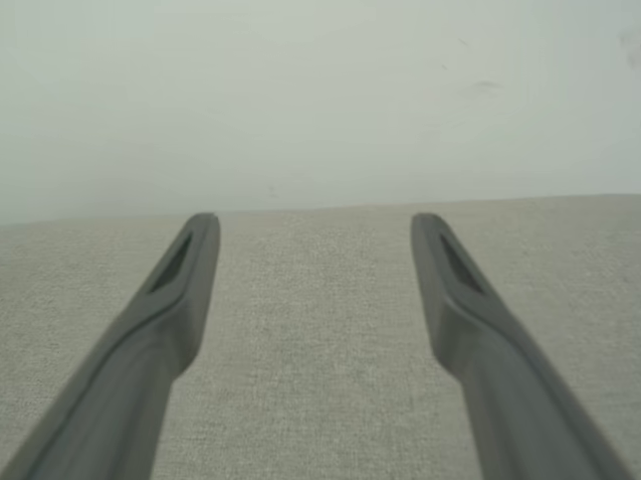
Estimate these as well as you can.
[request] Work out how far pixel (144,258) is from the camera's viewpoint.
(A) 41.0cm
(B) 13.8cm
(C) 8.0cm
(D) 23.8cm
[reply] A
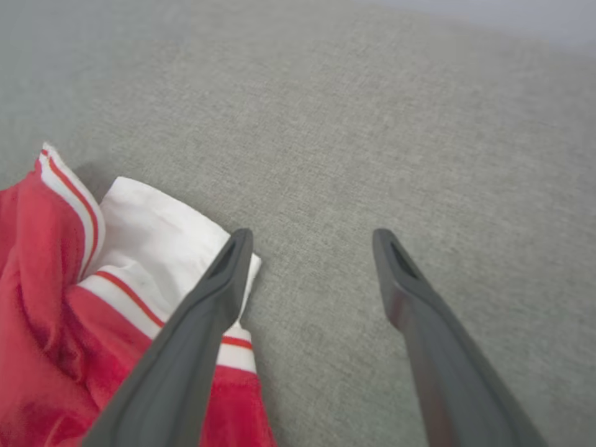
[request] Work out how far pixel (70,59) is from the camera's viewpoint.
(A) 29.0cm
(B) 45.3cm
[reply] A
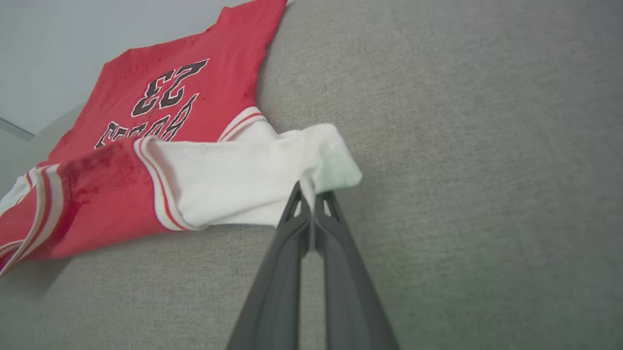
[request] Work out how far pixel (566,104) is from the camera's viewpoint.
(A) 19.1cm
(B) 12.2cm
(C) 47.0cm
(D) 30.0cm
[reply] B
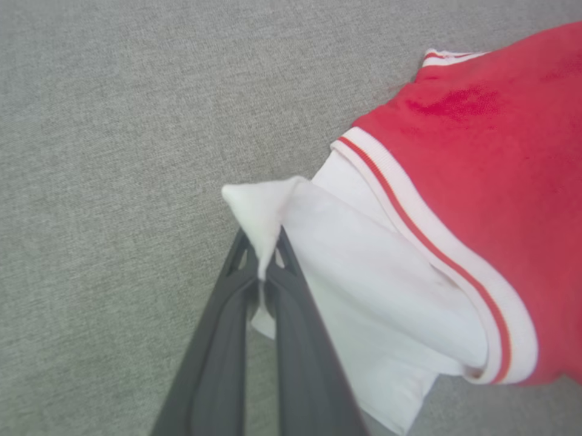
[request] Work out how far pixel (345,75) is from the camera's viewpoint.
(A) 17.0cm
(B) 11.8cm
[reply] A
